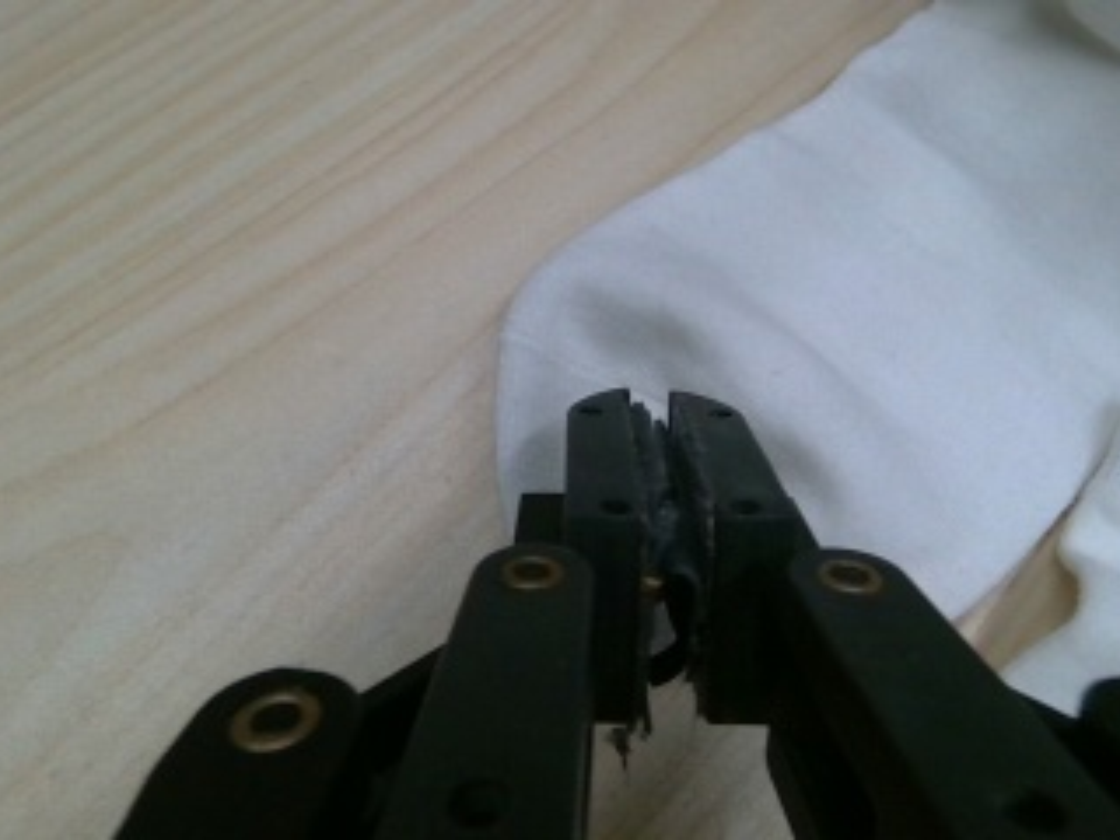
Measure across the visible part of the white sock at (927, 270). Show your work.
Physical size ≈ 8.6 cm
Endpoints: (816, 102), (1072, 491)
Size in pixels = √((1072 − 816)² + (491 − 102)²) = 466 px
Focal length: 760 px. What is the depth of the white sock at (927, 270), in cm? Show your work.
Depth = focal length × physical size ÷ size in pixels = 760 × 8.6 ÷ 466 = 14.0 cm
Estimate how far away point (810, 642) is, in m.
0.07
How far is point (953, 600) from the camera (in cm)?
10.8
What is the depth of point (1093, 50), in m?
0.16
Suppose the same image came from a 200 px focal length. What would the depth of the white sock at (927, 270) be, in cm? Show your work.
Depth = focal length × physical size ÷ size in pixels = 200 × 8.6 ÷ 466 = 3.7 cm
